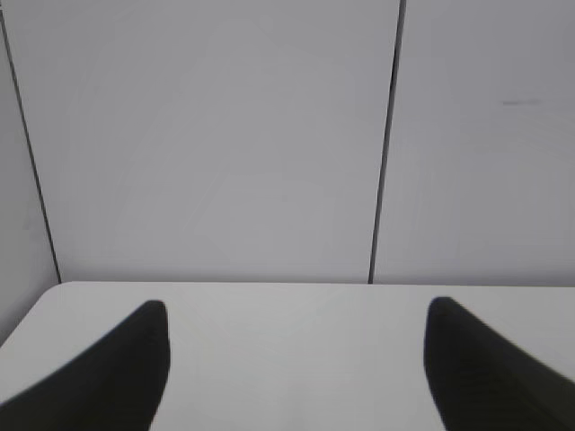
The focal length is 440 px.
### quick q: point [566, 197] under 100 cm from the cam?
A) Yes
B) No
A) Yes

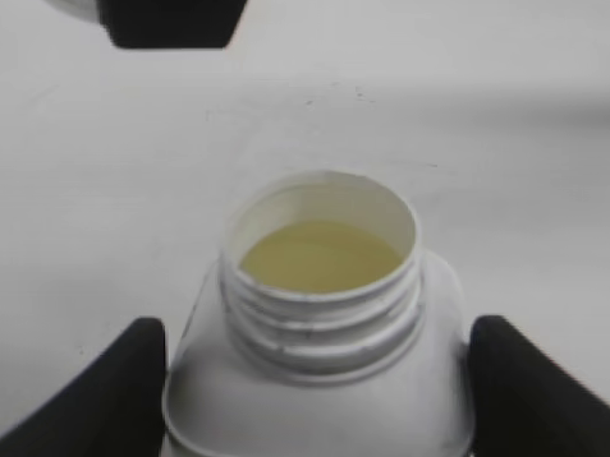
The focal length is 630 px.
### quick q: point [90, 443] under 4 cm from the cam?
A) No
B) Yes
A) No

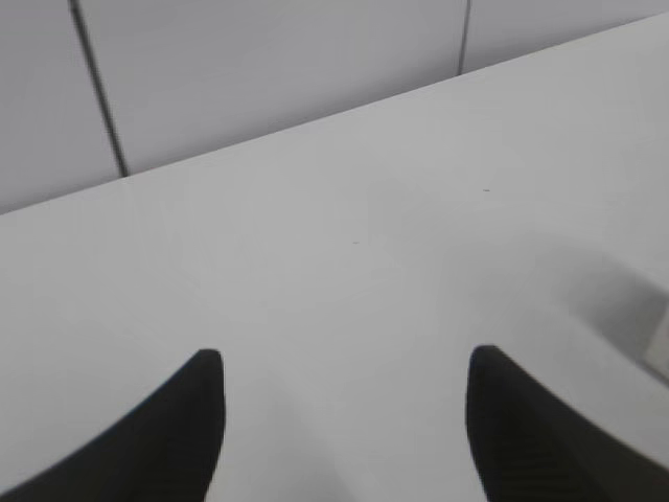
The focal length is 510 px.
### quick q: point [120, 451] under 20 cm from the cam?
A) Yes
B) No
A) Yes

